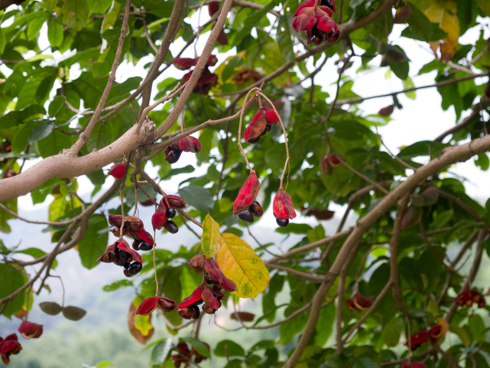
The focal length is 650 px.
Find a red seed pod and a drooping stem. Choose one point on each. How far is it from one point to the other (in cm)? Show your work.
Red seed pod: at (246, 193), depth: about 83.7 cm
Drooping stem: at (285, 143), depth: about 76.3 cm
Gap in the image plane: about 7.6 cm
Depth gap = 83.7 - 76.3 = 7.4 cm
Straight-line distance = sqrt(gap in the image plane^2 + depth gap^2) = sqrt(7.6^2 + 7.4^2) = 10.6 cm
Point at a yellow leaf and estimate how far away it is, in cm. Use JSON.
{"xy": [242, 266], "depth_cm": 88.0}
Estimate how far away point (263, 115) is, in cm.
87.5
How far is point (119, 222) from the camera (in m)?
0.90
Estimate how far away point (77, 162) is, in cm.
82.7
